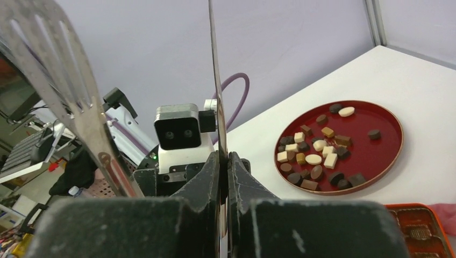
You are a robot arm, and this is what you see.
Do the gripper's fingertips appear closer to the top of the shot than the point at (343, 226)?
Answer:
Yes.
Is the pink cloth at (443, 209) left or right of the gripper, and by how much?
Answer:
35.1 cm right to line up with the pink cloth at (443, 209).
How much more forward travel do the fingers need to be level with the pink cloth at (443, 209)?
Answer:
The pink cloth at (443, 209): 5.4 cm.
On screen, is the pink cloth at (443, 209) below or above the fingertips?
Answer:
In the photo, the pink cloth at (443, 209) is below the fingertips.
